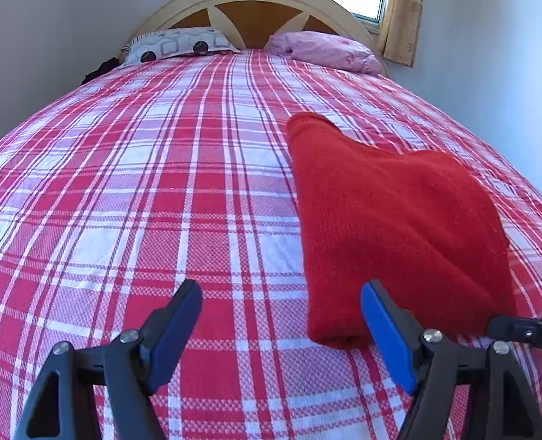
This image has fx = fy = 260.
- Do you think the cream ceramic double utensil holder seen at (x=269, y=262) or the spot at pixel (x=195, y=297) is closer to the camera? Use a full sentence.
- I can't see the cream ceramic double utensil holder here.
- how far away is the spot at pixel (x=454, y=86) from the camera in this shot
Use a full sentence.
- By my estimate, the spot at pixel (x=454, y=86) is 150.1 cm from the camera.
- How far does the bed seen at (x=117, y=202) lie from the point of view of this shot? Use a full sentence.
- The bed seen at (x=117, y=202) is at a depth of 23.5 cm.
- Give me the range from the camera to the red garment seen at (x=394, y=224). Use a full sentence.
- In this image, the depth of the red garment seen at (x=394, y=224) is roughly 16.0 cm.
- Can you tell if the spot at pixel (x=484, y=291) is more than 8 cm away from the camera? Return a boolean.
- true
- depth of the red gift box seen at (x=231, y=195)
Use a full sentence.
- I don't see any red gift box in this image.
